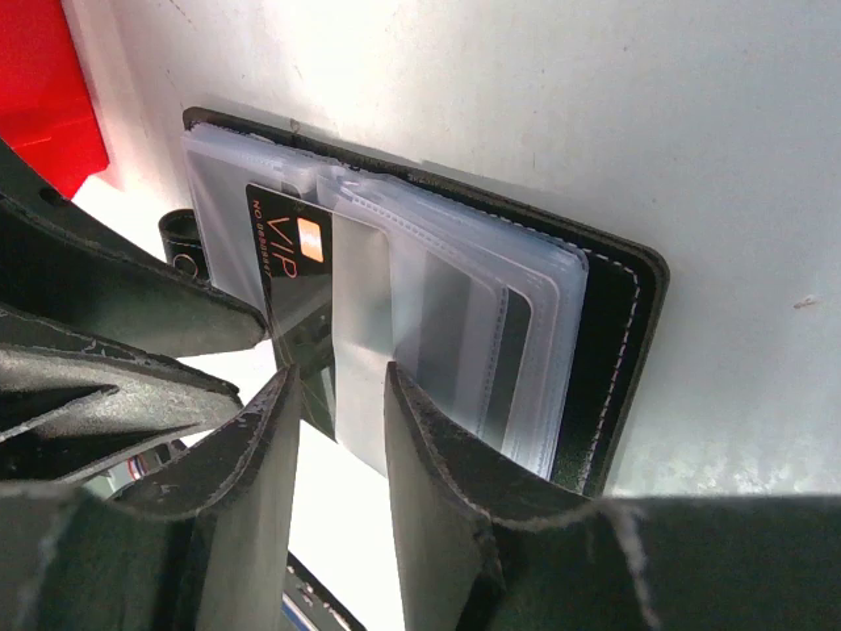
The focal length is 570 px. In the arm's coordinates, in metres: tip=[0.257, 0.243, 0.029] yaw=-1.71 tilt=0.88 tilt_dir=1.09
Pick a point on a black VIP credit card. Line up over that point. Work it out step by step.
Black VIP credit card: pixel (291, 222)
Where the gripper would land: (369, 363)
Gap right in the image ≈ -0.032 m
Gap up in the image ≈ 0.031 m
Image right, in the arm's axes = (cos(yaw), sin(yaw)) = (cos(-1.71), sin(-1.71)) = (-0.139, -0.990)
Image up, in the arm's axes = (-sin(yaw), cos(yaw)) = (0.990, -0.139)
Move = gap right * image right + gap up * image up = -0.032 * (-0.139, -0.990) + 0.031 * (0.990, -0.139) = (0.035, 0.027) m
Goal = tip + move = (0.257, 0.243) + (0.035, 0.027) = (0.292, 0.270) m
Length of the move = sqrt(0.035^2 + 0.027^2) = 0.044 m
Lined up before moving (within 0.02 m)? 0.044 >= 0.02, so no
